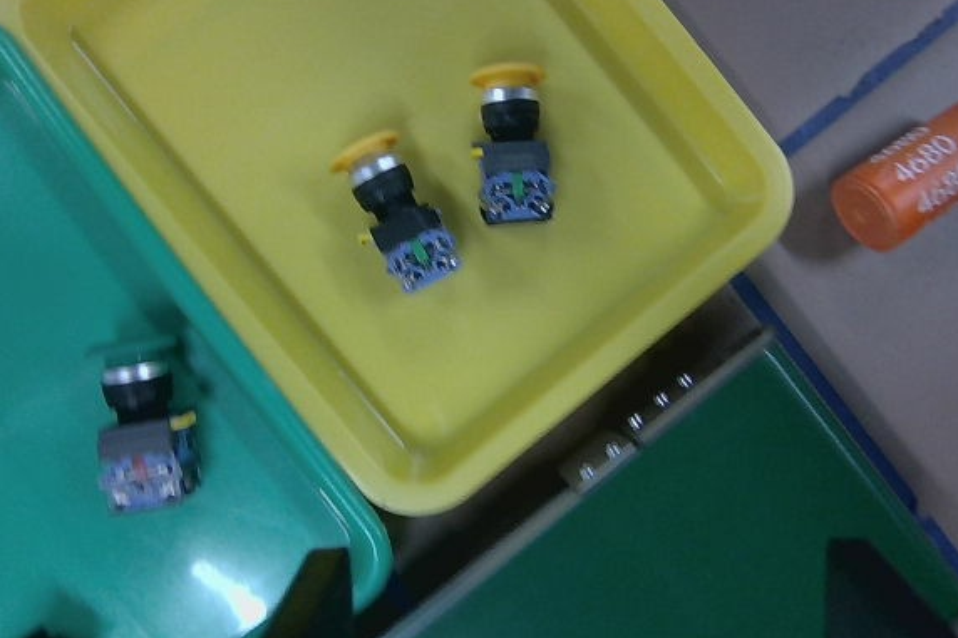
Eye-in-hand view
**Question:** Could you estimate how far the orange cylinder is from the fingertips of the gripper (centimetres)? Round it. Return JSON.
**Answer:** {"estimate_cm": 31}

